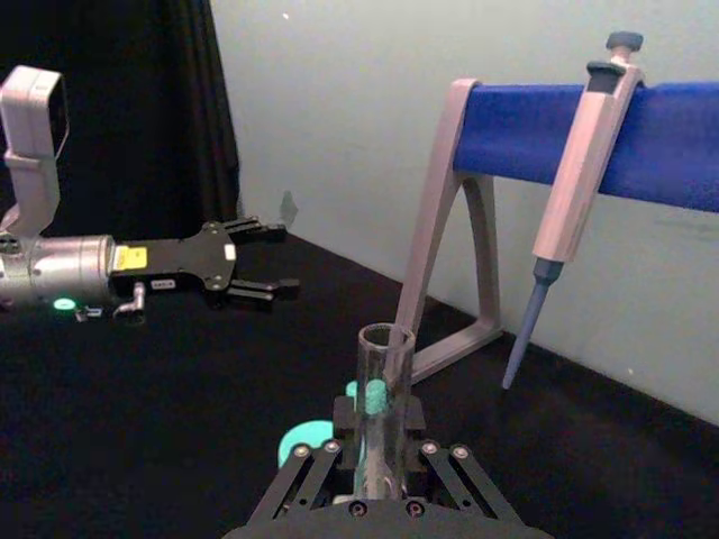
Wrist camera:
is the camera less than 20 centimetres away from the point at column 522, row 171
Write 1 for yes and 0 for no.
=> 0
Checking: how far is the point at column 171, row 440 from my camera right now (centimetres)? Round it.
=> Its depth is about 36 centimetres.
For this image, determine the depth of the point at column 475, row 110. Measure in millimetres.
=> I'd say 351 millimetres.
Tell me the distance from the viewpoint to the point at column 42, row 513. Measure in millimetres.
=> It's 294 millimetres away.
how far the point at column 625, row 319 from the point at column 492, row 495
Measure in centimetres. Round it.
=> Estimated: 36 centimetres.
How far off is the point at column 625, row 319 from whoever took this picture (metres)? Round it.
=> It's 0.41 metres away.
